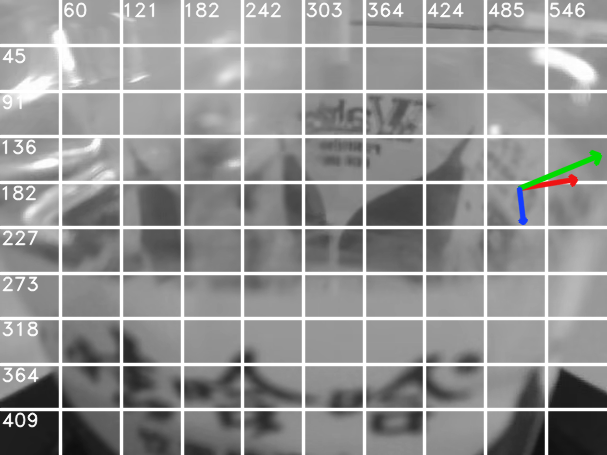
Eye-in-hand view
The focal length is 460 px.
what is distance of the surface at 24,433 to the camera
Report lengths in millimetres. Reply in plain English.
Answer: The range from the camera to the surface at 24,433 is 59mm.
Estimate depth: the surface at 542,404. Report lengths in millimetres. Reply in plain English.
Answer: The z-distance from the camera to the surface at 542,404 is 66mm.
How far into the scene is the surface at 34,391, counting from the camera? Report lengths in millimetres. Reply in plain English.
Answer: The z-distance from the camera to the surface at 34,391 is 71mm.
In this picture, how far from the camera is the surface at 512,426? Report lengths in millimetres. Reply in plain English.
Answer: The camera is separated from the surface at 512,426 by 64mm.
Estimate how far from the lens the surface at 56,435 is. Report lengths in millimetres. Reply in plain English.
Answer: The estimated depth of the surface at 56,435 from the camera is 59mm.
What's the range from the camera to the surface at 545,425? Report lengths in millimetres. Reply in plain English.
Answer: The camera's distance to the surface at 545,425 comes out to 61mm.
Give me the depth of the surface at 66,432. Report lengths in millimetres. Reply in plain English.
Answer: In this image, the depth of the surface at 66,432 is roughly 60mm.
